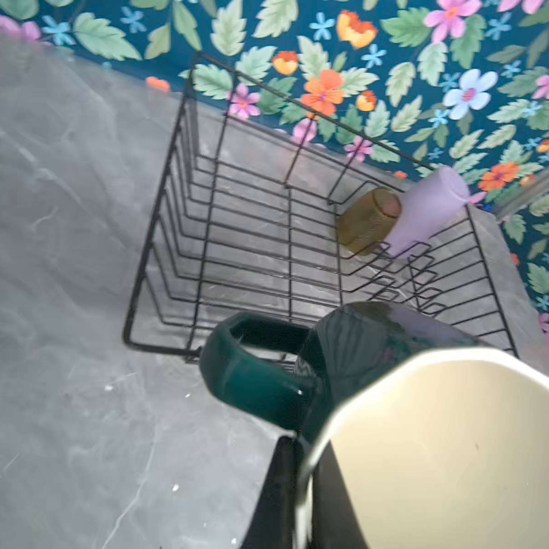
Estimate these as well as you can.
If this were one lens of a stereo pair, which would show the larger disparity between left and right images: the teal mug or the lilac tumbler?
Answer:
the teal mug
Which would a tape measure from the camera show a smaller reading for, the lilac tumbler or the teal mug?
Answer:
the teal mug
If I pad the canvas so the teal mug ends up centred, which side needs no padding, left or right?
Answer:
left
